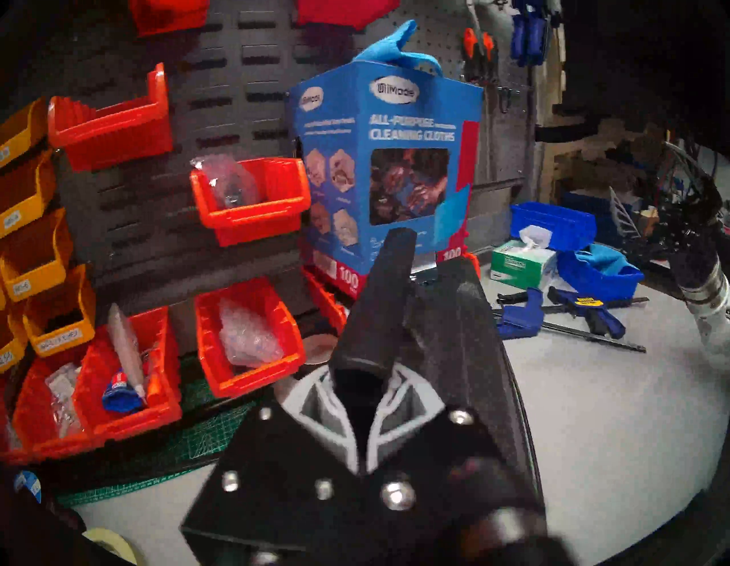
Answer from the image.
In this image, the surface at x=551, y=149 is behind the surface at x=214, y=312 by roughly 51.5 cm.
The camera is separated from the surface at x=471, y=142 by 32.0 cm.
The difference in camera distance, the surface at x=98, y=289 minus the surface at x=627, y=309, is -17.9 cm.
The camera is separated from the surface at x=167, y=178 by 32.4 cm.
